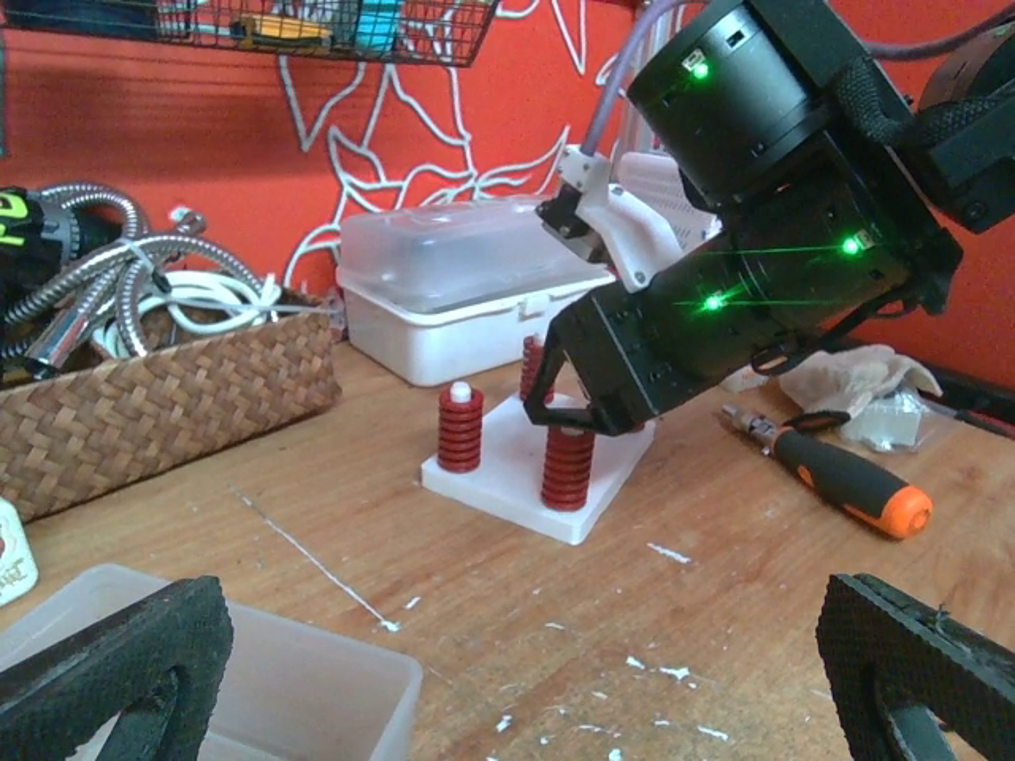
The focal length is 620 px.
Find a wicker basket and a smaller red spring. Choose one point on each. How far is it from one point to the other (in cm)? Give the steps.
Wicker basket: pixel (103, 427), depth ≈ 37.1 cm
Smaller red spring: pixel (568, 447), depth ≈ 37.3 cm
Gap across the image ≈ 28.2 cm
Depth gap = 37.3 - 37.1 = 0.2 cm
Straight-line distance = √(gap across the image² + depth gap²) = √(28.2² + 0.2²) = 28.2 cm
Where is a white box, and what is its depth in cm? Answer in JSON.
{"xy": [308, 693], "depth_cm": 23.0}
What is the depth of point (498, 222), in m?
0.57
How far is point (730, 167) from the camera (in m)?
0.23
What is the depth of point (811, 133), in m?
0.22
